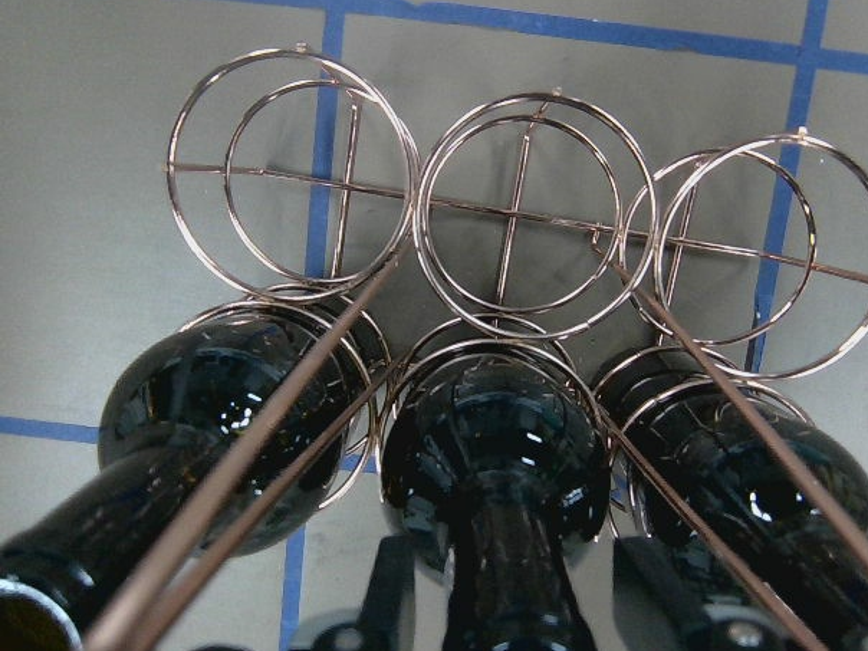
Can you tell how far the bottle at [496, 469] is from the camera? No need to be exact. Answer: 19 cm.
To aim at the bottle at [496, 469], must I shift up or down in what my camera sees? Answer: Up.
